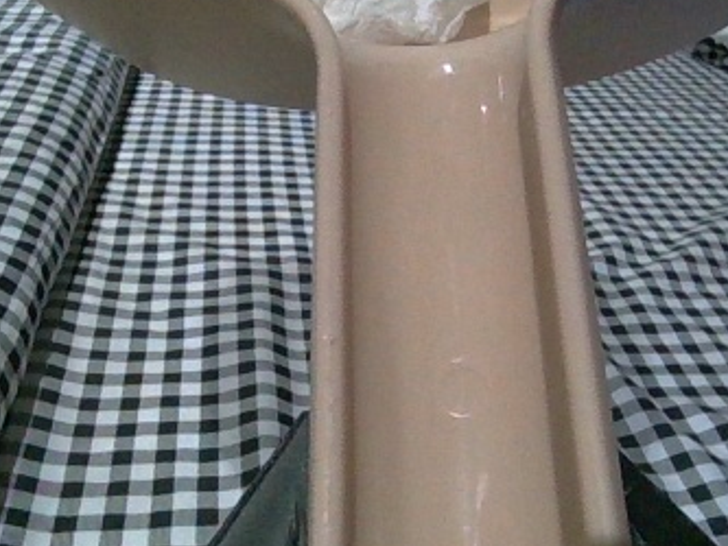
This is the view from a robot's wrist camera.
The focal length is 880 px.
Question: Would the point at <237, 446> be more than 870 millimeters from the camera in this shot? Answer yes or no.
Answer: no

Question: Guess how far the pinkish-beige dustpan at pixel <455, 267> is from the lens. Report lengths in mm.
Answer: It's roughly 102 millimeters from the lens.

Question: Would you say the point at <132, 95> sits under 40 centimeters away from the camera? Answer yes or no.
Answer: no

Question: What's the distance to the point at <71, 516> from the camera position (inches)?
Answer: I'd estimate 15.6 inches.

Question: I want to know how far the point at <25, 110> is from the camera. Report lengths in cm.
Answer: 61.1 centimeters, roughly.

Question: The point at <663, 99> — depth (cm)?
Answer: It's roughly 98.7 centimeters from the lens.

